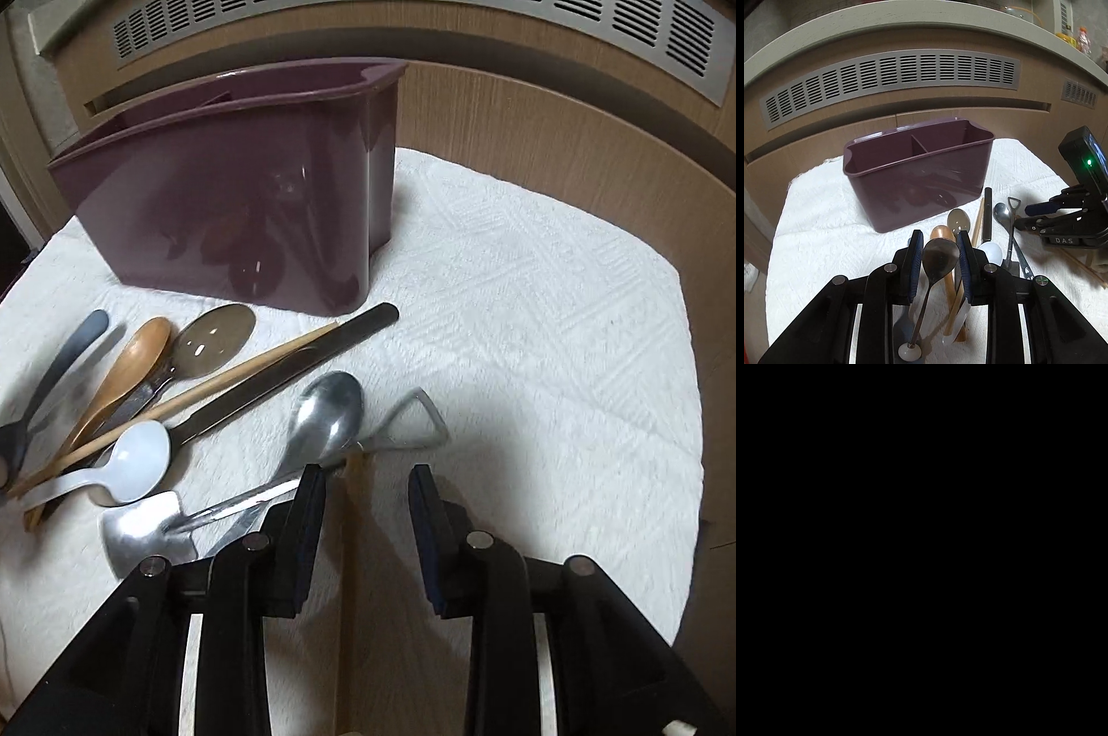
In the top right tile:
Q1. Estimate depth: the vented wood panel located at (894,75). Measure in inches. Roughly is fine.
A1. The camera is 11 in from the vented wood panel located at (894,75).

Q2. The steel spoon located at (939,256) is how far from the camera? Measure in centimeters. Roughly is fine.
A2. Somewhere near 12 cm.

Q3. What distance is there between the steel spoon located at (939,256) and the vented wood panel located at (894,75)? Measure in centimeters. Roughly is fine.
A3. Roughly 30 cm.

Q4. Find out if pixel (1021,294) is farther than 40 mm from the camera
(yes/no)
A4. Yes

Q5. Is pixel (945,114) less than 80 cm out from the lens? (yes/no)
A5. Yes

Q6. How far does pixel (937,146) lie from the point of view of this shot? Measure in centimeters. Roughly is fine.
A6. Depth: 26 cm.

